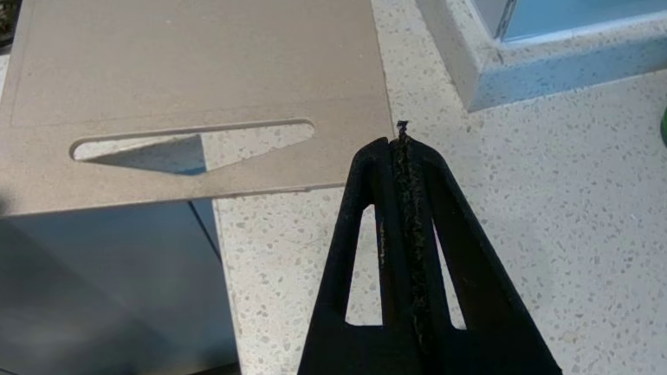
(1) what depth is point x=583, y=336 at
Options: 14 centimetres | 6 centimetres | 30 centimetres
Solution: 30 centimetres
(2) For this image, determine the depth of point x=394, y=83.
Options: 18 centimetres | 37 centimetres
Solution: 37 centimetres
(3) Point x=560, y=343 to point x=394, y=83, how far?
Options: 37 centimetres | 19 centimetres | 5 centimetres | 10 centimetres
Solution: 19 centimetres
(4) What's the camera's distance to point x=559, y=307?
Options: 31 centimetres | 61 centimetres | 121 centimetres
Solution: 31 centimetres
